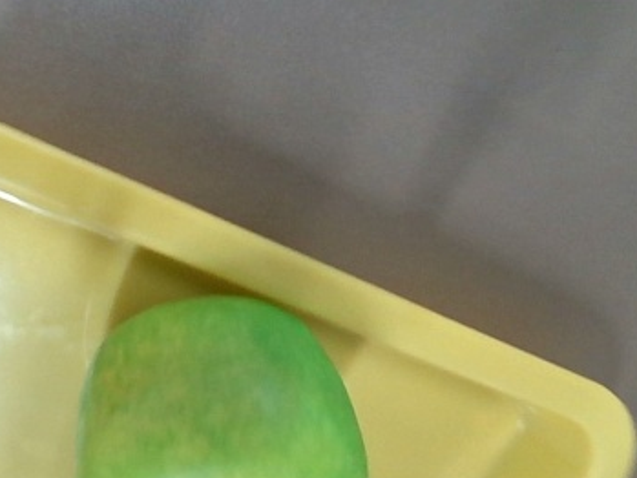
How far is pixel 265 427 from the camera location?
0.550 feet

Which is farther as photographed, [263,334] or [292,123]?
[292,123]

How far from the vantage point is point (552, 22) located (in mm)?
217

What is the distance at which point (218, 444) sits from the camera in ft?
0.534

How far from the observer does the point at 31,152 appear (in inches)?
6.35

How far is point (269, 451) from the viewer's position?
166 mm

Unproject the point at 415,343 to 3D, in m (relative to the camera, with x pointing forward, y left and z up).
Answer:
(0.212, -0.028, -0.031)

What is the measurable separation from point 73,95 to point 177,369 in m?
0.080

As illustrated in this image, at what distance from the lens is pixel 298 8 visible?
198 millimetres

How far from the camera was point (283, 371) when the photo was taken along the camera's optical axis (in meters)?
0.180

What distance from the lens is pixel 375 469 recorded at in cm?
25.9

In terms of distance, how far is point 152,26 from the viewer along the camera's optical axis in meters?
0.189

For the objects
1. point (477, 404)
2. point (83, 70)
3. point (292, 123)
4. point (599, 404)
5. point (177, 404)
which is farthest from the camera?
point (477, 404)

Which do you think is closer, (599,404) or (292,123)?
(292,123)

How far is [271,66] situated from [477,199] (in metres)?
0.079

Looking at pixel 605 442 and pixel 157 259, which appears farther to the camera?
pixel 605 442

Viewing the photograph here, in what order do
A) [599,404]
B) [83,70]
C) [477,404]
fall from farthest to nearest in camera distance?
[477,404], [599,404], [83,70]

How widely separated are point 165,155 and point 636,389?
0.197 m

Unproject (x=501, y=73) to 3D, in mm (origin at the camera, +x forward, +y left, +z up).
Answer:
(219, -53, 48)

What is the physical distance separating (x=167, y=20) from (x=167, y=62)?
11 mm

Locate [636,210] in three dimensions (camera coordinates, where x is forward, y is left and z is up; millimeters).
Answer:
(248, -104, 9)

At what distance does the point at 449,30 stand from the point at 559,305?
4.10 inches

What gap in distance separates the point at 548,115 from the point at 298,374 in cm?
11.3
